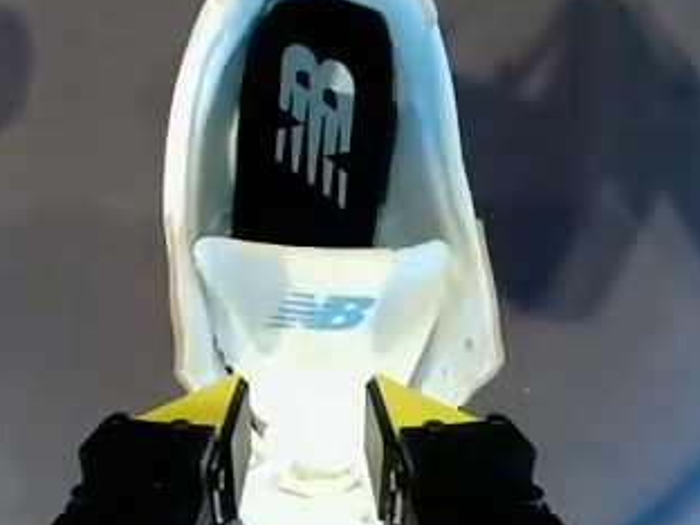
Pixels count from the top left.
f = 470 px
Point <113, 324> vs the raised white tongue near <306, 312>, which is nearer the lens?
the raised white tongue near <306, 312>
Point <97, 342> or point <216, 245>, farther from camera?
point <97, 342>
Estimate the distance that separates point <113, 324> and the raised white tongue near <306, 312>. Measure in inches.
roughly 6 in
